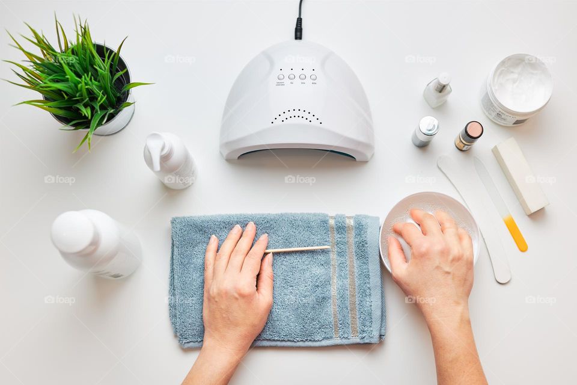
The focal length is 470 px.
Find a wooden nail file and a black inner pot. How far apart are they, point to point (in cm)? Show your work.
Wooden nail file: pixel (478, 214), depth ≈ 62.4 cm
Black inner pot: pixel (116, 83), depth ≈ 61.9 cm
Gap across the image ≈ 51.1 cm
Depth gap = 62.4 - 61.9 = 0.5 cm
Distance = √(gap across the image² + depth gap²) = √(51.1² + 0.5²) = 51.1 cm
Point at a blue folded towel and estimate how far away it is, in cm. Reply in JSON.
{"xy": [299, 278], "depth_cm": 59.3}
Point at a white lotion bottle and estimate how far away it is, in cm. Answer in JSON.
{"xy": [96, 243], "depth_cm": 50.3}
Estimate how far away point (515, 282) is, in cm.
61.0
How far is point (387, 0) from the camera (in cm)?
67.7
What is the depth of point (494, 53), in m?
0.666
